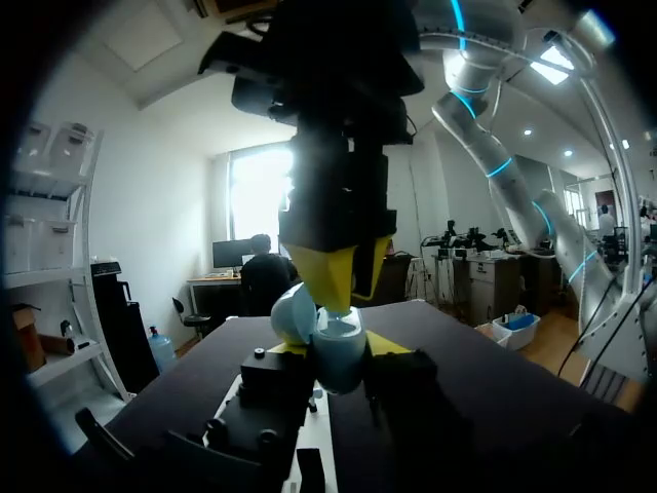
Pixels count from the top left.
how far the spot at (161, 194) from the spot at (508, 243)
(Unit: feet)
12
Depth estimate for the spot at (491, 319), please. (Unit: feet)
4
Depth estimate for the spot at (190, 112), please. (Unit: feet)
5
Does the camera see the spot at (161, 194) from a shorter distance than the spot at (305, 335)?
no
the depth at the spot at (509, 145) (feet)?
7
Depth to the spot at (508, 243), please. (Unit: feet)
6
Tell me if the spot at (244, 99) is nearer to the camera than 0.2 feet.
no
